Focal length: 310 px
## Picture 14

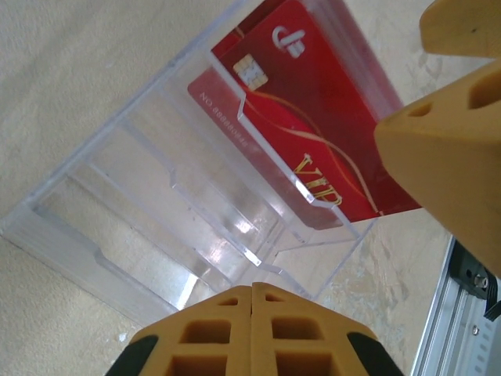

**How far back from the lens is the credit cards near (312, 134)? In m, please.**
Roughly 0.110 meters.

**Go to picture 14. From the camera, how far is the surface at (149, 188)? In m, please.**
Roughly 0.141 meters.

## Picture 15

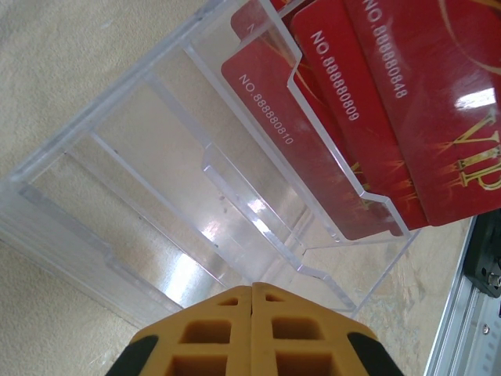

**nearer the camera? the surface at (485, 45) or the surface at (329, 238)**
The surface at (485, 45).

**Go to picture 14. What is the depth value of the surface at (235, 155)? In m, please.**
Roughly 0.165 meters.

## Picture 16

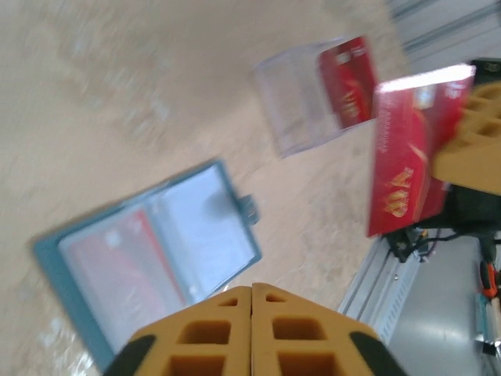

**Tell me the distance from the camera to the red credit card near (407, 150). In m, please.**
Roughly 0.149 meters.

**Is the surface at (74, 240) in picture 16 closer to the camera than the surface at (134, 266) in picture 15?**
No.

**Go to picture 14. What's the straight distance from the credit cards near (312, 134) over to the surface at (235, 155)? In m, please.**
Roughly 0.063 meters.

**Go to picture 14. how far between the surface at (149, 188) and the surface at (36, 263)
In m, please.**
Roughly 0.053 meters.

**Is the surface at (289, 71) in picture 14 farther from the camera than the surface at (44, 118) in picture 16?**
No.

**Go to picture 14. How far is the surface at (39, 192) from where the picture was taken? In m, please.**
Roughly 0.119 meters.

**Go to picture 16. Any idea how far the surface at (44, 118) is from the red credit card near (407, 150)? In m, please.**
Roughly 0.221 meters.

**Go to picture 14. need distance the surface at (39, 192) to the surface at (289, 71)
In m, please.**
Roughly 0.106 meters.

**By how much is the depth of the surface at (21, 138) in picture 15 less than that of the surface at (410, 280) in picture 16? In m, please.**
0.422 meters.

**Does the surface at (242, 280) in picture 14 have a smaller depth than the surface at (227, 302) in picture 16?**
No.

